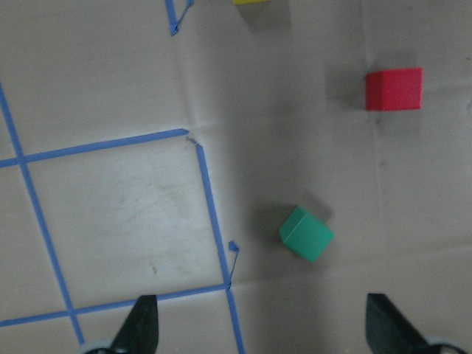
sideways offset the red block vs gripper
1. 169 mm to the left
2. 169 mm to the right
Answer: 2.
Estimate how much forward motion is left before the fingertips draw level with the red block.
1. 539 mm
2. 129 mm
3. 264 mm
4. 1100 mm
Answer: 3.
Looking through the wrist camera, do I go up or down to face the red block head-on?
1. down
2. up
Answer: 2.
